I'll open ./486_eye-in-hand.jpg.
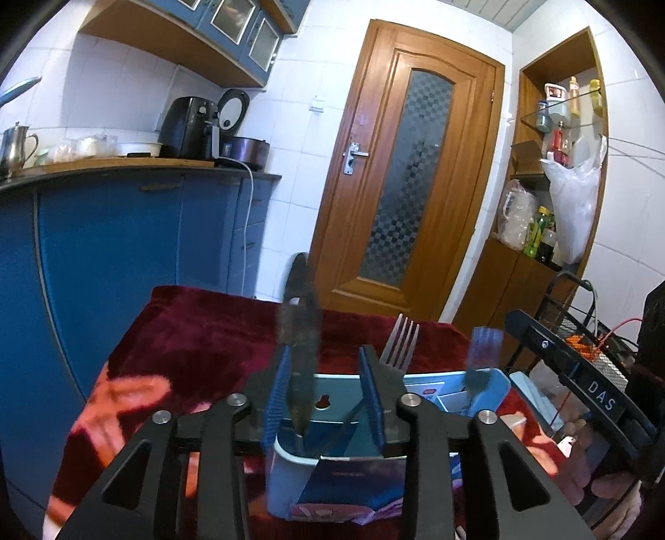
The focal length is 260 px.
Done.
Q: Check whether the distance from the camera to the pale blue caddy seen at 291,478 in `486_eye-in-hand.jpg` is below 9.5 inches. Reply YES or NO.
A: YES
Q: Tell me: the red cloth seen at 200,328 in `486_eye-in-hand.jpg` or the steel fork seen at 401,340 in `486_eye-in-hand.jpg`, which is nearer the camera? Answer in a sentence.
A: The steel fork is in front.
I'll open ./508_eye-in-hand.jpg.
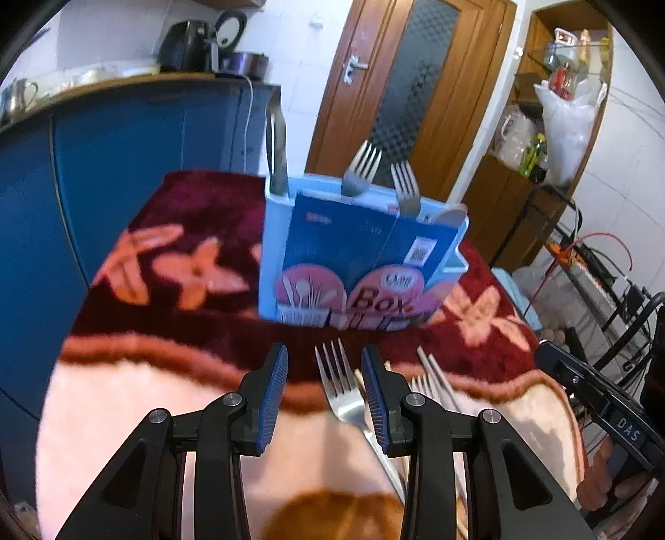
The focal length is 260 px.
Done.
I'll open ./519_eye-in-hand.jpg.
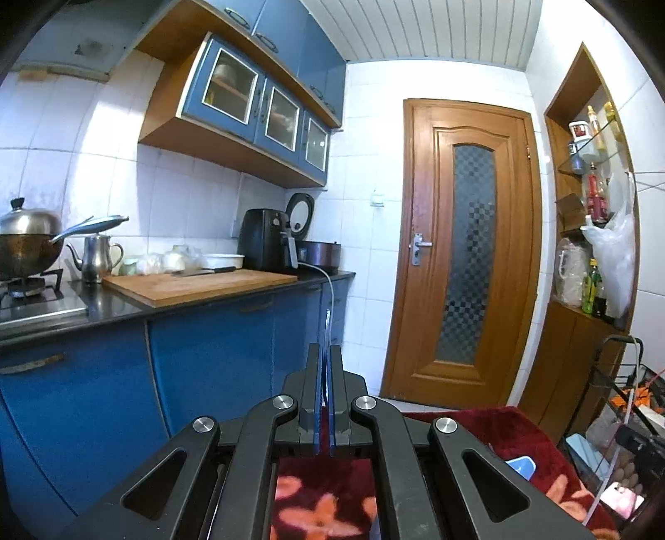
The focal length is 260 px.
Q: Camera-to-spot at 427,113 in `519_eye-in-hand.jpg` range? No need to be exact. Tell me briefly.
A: Maybe 49 inches.
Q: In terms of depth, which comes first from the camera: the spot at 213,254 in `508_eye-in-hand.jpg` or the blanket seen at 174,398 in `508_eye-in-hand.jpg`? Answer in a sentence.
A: I'd say the blanket seen at 174,398 in `508_eye-in-hand.jpg`.
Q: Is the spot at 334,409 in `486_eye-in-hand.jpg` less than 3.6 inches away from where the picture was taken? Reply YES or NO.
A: NO
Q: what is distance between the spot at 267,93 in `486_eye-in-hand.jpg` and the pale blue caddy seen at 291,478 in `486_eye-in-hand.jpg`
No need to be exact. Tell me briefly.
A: Just about 65 inches.
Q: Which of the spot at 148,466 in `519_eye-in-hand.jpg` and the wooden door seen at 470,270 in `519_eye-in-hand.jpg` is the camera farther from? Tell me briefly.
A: The wooden door seen at 470,270 in `519_eye-in-hand.jpg`, by depth.
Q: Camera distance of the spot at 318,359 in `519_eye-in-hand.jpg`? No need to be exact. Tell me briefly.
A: 4 inches.
